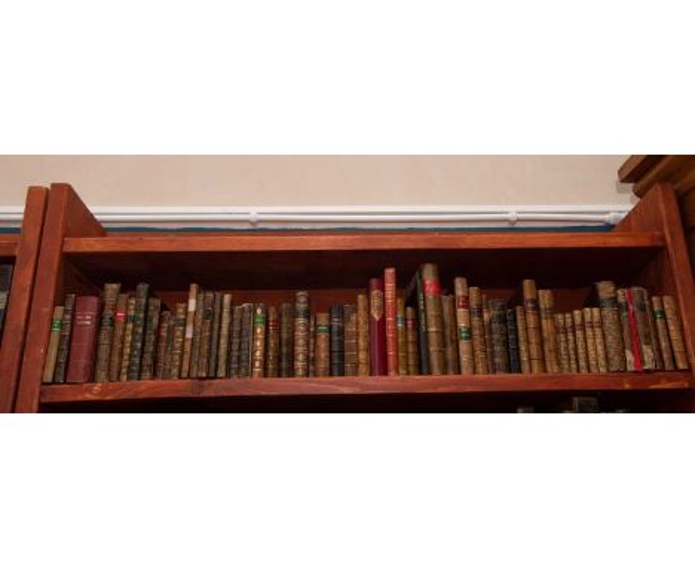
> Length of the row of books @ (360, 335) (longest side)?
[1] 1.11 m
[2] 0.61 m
[1]
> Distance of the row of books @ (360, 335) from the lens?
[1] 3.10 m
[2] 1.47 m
[2]
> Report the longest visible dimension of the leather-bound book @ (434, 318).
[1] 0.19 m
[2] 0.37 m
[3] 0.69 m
[1]
